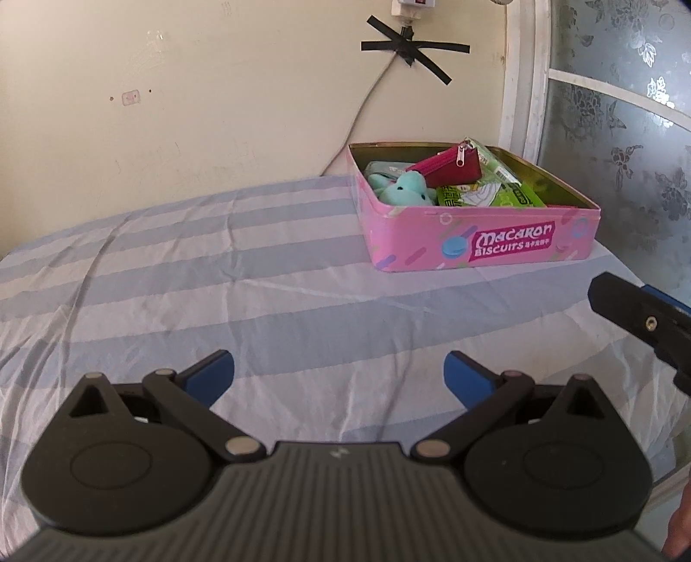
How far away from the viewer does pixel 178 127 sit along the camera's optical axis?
0.46 m

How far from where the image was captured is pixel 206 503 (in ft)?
0.14

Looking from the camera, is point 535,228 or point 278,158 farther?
point 278,158

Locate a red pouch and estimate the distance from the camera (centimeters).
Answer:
[449,167], 37.8 centimeters

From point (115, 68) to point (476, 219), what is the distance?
23.83 inches

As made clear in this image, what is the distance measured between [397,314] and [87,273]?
401 millimetres

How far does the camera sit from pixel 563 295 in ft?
0.94

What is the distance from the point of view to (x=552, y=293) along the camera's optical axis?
0.29 metres

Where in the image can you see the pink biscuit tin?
(497, 242)

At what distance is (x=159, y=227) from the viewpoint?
437 millimetres

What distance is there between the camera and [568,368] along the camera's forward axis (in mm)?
213

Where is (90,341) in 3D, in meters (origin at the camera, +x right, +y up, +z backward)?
(-0.247, -0.061, -0.243)

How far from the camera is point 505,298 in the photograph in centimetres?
28.6

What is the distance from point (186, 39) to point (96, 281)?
40.8 cm

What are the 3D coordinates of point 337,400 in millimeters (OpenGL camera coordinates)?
(-2, -83, -211)

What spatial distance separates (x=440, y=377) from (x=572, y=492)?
0.624 feet

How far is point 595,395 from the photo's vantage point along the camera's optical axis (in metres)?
0.07

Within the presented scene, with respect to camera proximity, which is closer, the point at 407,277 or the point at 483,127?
the point at 407,277

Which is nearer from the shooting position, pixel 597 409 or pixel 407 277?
pixel 597 409
